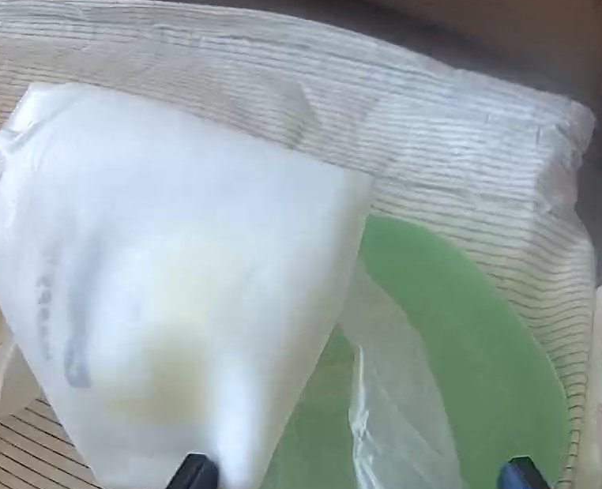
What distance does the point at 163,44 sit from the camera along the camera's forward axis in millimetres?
284

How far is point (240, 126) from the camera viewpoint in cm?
24.6

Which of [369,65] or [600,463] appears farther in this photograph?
[369,65]

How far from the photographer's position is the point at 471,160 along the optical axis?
8.91 inches

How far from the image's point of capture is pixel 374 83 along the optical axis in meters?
0.263

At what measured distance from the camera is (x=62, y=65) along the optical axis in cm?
27.2

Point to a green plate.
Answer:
(478, 359)

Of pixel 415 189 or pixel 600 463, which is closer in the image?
pixel 600 463

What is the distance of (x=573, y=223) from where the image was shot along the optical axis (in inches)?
8.23

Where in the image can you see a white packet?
(164, 294)

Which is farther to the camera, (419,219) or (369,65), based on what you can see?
(369,65)

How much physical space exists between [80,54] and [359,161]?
0.651 feet

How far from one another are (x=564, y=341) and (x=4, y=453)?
21.8cm

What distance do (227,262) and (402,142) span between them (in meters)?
0.168

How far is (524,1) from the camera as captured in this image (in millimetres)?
620

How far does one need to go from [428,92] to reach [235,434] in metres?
0.220

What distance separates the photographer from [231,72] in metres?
0.270

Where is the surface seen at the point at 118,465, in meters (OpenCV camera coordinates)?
(-0.050, 0.056, 0.113)

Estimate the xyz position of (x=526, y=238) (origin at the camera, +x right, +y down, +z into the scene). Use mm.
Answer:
(100, -5, 202)
